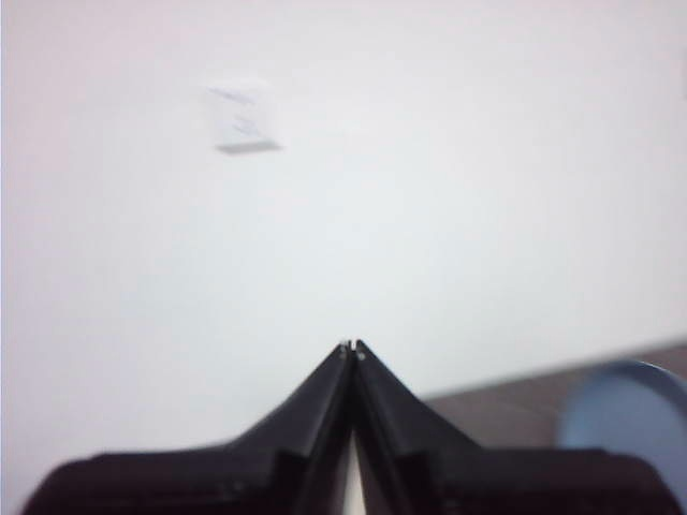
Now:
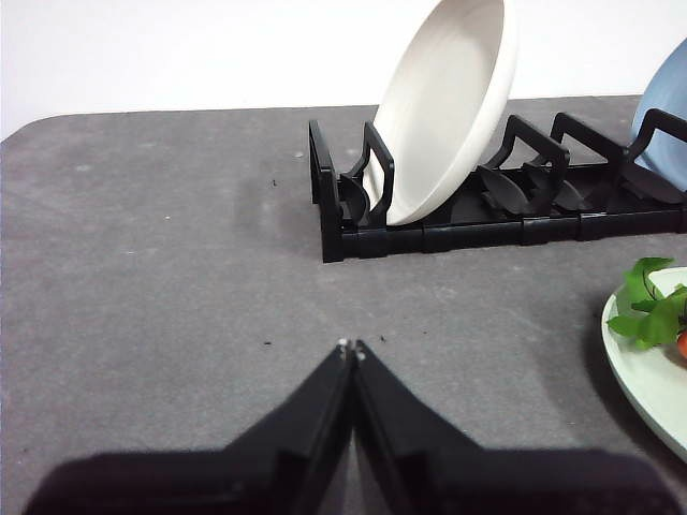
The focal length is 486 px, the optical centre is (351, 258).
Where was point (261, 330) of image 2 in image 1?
out of view
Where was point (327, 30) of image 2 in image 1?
[295, 367]
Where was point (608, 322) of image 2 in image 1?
out of view
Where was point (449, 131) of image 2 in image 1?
out of view
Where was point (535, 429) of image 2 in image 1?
out of view
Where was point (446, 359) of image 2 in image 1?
out of view
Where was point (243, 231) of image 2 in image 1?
out of view
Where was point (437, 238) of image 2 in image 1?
out of view
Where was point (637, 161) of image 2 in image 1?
hidden
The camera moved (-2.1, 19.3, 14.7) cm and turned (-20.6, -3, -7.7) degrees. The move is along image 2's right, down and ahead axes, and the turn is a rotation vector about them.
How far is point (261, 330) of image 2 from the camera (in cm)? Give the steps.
Same point in image 1: out of view, so can't triangulate
Estimated depth ≈ 31.3 cm
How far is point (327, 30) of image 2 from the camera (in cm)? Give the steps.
Same point in image 1: (295, 367)
Lens distortion: small
Corrected for the turn = (295, 367) rotated by (20.6, 3, 7.7) degrees = (319, 184)
Disparity in y = 184 - 30 = 154 px
Pixels from centre = 184 - 258 = -74 px
Depth = (focal length · move down - pixels from centre · move ahead) / disparity = (486 · 19.3 - (-74) · 14.7) / 154 = (9379.8 - (-1087.8)) / 154 = 10467.6 / 154 = 68.0 cm
